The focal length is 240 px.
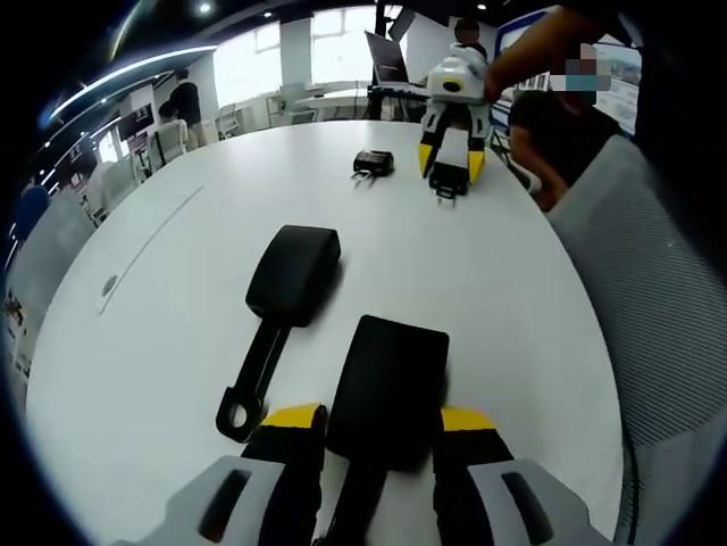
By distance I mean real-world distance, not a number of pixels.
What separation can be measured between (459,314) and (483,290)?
0.03 meters

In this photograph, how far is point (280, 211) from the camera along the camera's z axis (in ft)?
0.80

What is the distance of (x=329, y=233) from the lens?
169mm

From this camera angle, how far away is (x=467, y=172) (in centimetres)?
26.6

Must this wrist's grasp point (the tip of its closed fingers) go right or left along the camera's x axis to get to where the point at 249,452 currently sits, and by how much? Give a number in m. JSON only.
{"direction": "left", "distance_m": 0.047}

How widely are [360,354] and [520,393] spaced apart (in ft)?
0.35

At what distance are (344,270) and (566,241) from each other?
0.921 ft

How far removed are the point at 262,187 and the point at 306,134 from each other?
1.001 ft

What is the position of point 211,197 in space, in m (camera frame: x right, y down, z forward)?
(-0.249, -0.141, 0.286)

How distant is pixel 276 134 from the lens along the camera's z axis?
51.8cm

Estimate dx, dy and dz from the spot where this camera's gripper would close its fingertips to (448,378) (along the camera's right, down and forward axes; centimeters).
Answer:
(4.0, -0.6, 1.7)

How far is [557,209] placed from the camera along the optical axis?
250mm

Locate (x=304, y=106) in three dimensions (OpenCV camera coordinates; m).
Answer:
(-0.601, -1.582, 1.569)

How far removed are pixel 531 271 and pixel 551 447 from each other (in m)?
0.15

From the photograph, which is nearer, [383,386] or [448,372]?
[383,386]

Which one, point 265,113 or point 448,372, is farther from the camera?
point 265,113

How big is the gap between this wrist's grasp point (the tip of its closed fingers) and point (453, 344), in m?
0.06

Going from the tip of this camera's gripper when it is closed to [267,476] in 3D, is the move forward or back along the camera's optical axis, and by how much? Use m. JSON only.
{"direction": "back", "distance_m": 0.066}

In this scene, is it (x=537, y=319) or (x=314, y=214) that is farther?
(x=314, y=214)

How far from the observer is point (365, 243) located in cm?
20.7

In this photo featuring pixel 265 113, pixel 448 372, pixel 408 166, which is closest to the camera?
pixel 448 372

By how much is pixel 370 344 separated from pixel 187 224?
0.30m

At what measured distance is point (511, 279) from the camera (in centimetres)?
18.2

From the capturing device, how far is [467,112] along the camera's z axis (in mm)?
271

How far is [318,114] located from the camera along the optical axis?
1.66 meters

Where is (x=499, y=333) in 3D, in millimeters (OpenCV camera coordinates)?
(87, 31, 151)

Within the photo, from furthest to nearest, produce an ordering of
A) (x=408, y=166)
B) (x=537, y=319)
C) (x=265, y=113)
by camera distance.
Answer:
(x=265, y=113) > (x=408, y=166) > (x=537, y=319)
